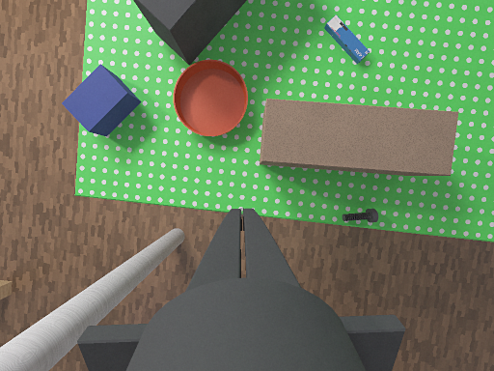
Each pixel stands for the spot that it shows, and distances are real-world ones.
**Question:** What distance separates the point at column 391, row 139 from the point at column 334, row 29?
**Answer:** 169 mm

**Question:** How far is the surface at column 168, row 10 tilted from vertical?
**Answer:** 90°

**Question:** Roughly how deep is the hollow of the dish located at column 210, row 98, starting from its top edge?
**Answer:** 14 mm

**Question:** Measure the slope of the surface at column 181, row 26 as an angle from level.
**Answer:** 89°

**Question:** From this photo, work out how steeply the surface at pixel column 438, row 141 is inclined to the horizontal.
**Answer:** 0°

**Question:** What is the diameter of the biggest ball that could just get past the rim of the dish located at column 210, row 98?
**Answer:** 95 mm

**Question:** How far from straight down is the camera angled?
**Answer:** 3°

